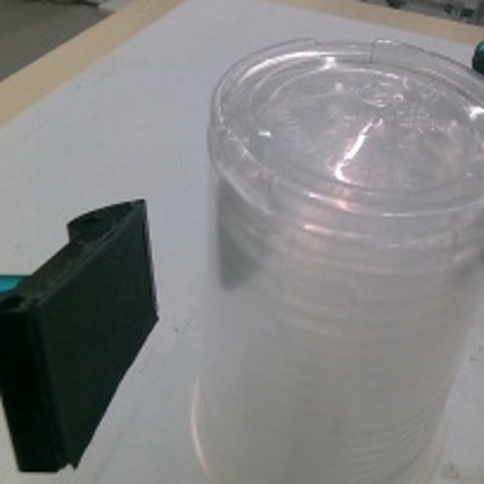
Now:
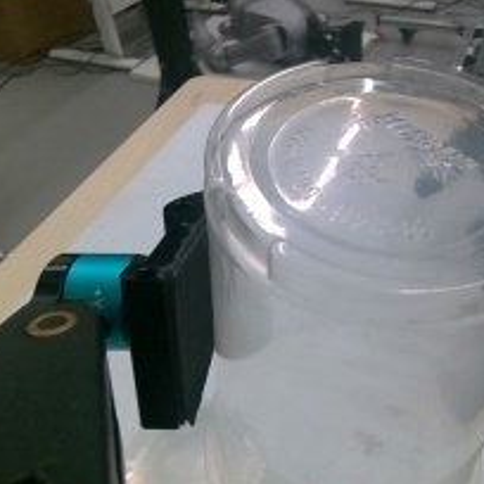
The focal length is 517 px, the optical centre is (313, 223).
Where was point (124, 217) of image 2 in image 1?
[105, 81]
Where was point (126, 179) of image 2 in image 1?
[107, 50]
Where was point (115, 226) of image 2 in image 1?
[93, 89]
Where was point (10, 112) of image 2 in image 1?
out of view
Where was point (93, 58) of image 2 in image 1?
out of view
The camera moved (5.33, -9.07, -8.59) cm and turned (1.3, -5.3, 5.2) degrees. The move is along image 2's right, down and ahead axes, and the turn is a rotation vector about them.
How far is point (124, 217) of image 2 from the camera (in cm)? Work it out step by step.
In image 1: (105, 81)
Lens distortion: small
With the camera's turn undone = (105, 81) rotated by (-1.3, 5.3, -5.2) degrees = (149, 114)
Parallax in y = 114 - 217 = -103 px
Pixels from centre = 114 - 223 = -109 px
Depth = (focal length * move down - pixels from centre * move ahead) / parallax = (517 * (-9.07) - (-109) * (-8.59)) / (-103) = (-4689.19 - 936.31) / (-103) = -5625.5 / (-103) = 54.6 cm
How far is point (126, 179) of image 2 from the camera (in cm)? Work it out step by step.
In image 1: (107, 50)
Lens distortion: small
With the camera's turn undone = (107, 50) rotated by (-1.3, 5.3, -5.2) degrees = (148, 85)
Parallax in y = 85 - 179 = -94 px
Pixels from centre = 85 - 223 = -138 px
Depth = (focal length * move down - pixels from centre * move ahead) / parallax = (517 * (-9.07) - (-138) * (-8.59)) / (-94) = (-4689.19 - 1185.42) / (-94) = -5874.61 / (-94) = 62.5 cm
